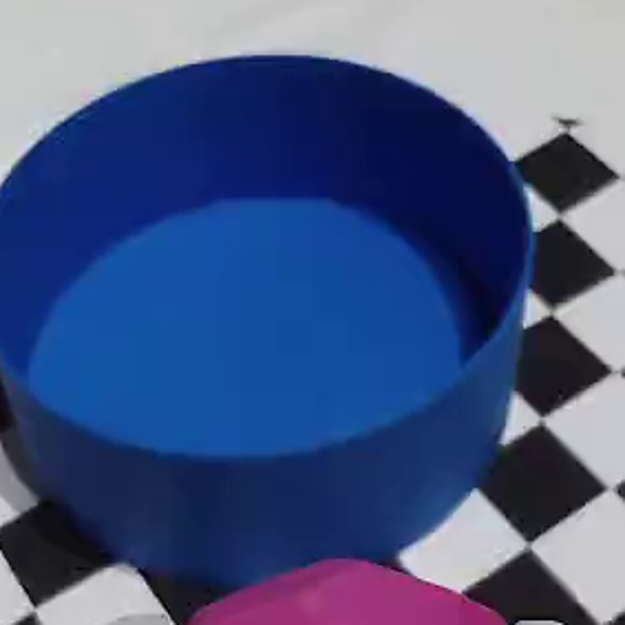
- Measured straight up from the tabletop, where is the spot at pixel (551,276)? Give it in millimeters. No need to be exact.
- Its height is 0 mm.
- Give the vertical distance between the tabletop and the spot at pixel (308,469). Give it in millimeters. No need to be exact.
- It's 35 mm up.
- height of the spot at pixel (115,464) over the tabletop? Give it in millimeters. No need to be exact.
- It's 32 mm up.
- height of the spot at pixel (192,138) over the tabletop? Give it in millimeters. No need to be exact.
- It's 19 mm up.
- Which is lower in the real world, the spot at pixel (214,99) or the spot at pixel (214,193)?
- It's the spot at pixel (214,193).
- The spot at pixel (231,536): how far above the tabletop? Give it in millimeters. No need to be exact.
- Its height is 17 mm.
